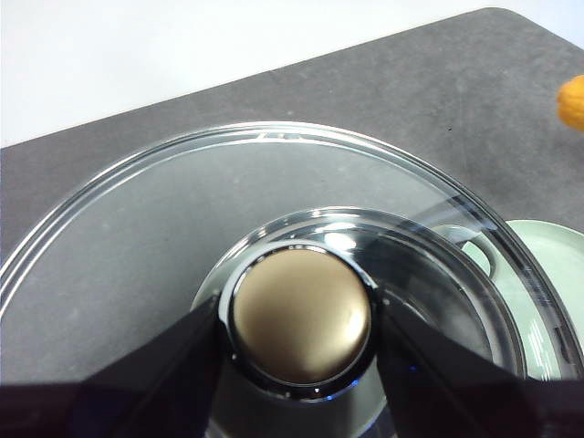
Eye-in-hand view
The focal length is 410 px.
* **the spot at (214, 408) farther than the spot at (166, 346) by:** 21 millimetres
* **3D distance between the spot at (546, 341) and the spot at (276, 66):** 713 millimetres
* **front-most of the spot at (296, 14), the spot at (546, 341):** the spot at (546, 341)
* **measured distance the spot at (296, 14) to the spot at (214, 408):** 737 millimetres
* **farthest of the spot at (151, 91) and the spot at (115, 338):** the spot at (151, 91)
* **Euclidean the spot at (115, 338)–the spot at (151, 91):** 423 millimetres
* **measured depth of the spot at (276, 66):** 779 millimetres
